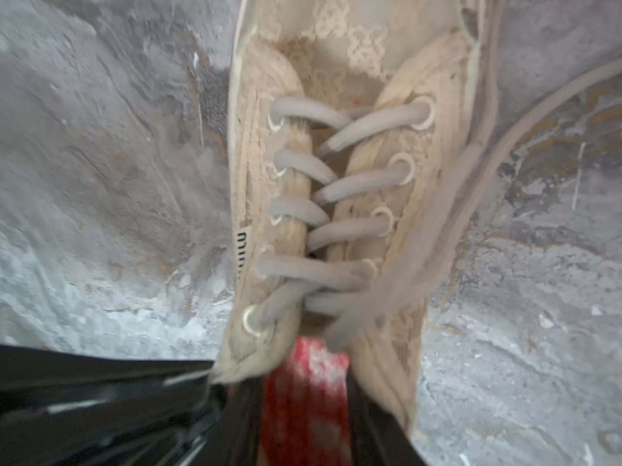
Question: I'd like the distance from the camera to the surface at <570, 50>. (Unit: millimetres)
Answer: 106 millimetres

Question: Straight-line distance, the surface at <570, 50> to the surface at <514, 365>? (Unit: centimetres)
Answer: 13.4 centimetres

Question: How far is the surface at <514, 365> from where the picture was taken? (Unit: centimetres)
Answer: 13.3 centimetres

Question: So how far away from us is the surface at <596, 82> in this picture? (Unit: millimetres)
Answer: 106 millimetres

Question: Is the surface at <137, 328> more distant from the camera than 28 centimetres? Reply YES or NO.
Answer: NO

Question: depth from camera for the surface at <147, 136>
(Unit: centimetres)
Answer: 16.2 centimetres

